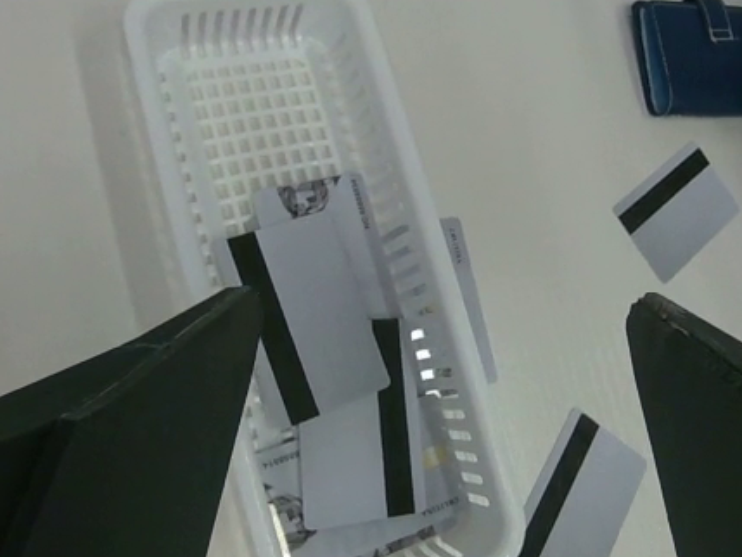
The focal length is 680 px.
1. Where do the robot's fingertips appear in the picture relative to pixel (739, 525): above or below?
above
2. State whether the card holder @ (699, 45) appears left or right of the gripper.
right
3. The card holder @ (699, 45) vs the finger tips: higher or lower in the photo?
higher
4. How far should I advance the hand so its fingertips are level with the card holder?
around 27.4 centimeters
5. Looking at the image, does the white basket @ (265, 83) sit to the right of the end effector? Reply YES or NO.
NO
